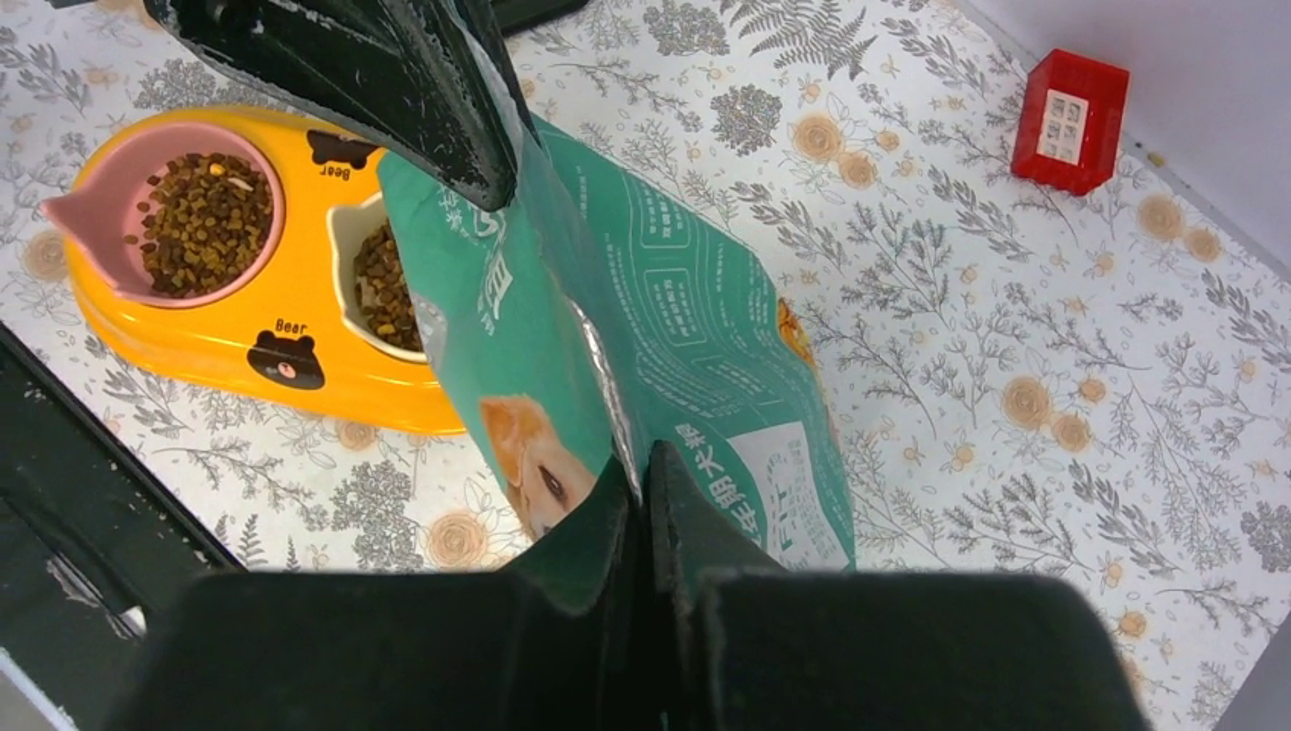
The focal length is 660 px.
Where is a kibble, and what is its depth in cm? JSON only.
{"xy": [382, 297], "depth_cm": 43.7}
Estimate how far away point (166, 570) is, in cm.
43.9
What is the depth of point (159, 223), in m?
0.45
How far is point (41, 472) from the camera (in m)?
0.44
